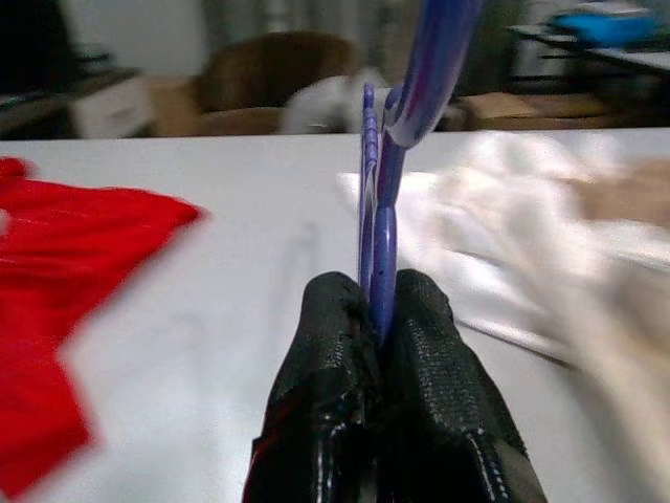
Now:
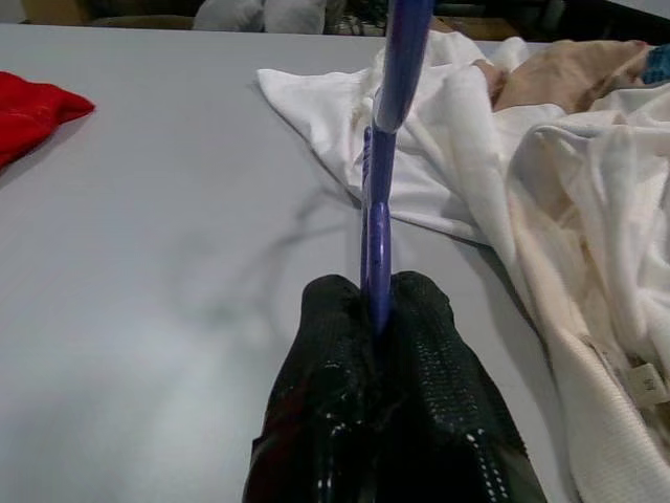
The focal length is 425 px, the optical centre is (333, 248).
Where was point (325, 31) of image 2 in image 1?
hidden
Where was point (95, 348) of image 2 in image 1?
[197, 458]
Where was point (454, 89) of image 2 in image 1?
[534, 203]
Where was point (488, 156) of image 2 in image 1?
[572, 276]
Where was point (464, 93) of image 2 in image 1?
[544, 208]
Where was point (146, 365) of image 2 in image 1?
[240, 480]
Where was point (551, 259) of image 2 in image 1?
[650, 396]
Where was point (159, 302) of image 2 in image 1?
[253, 413]
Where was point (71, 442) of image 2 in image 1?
out of view
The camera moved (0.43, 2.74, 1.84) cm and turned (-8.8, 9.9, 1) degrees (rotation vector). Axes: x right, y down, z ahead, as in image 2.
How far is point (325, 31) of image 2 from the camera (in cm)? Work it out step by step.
Match in image 1: hidden, so can't triangulate
Depth ≈ 114.9 cm
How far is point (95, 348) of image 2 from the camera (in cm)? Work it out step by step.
Match in image 1: (197, 458)
Lens distortion: small
Without the rotation = (197, 458) rotated by (8.8, -9.9, -1) degrees = (126, 396)
Shift in y = 396 - 348 = 48 px
Pixels from centre = 396 - 248 = 148 px
Depth = (focal length * move down - pixels from centre * move ahead) / shift = (425 * 2.74 - 148 * 1.84) / 48 = (1164.5 - 272.32) / 48 = 892.18 / 48 = 18.6 cm
